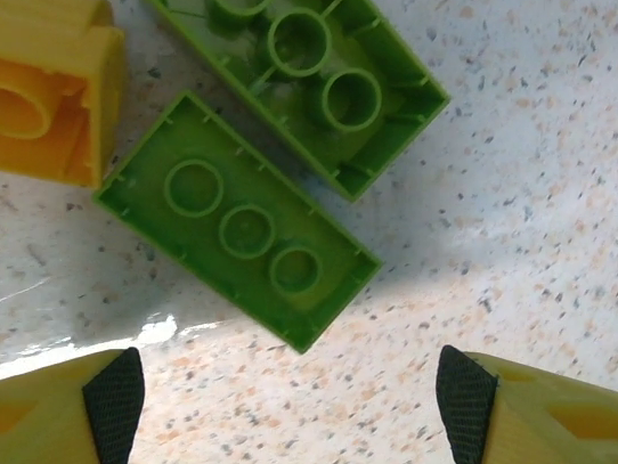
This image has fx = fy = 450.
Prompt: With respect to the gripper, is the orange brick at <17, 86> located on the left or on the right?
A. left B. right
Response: A. left

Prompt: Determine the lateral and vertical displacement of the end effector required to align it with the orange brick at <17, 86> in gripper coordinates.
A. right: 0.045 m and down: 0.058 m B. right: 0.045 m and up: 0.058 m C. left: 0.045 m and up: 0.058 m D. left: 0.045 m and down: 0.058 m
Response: C. left: 0.045 m and up: 0.058 m

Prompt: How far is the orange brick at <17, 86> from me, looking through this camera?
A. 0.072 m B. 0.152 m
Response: A. 0.072 m

